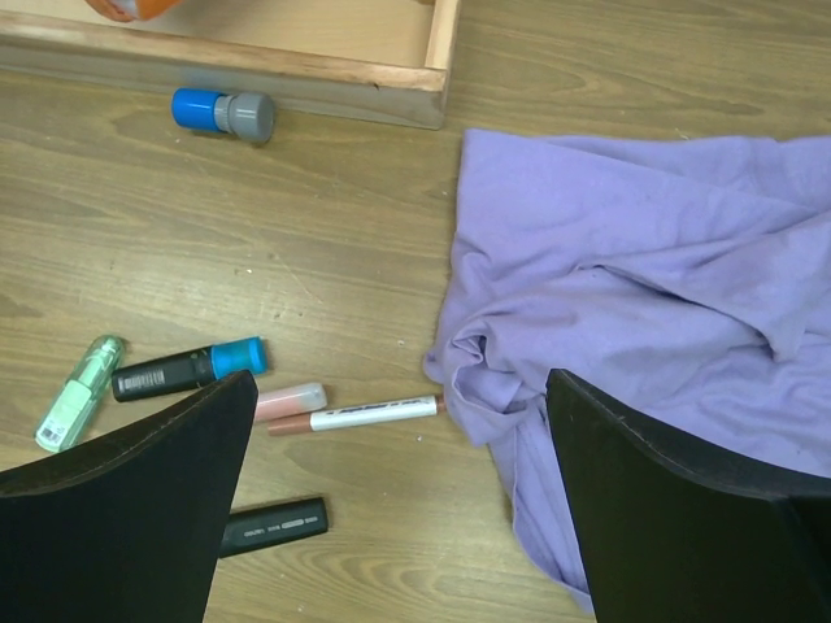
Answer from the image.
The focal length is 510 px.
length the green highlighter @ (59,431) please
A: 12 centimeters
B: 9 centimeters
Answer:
B
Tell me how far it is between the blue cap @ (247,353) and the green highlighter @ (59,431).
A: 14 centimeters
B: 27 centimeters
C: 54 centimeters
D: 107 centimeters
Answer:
A
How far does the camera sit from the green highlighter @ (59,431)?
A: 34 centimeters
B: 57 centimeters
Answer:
A
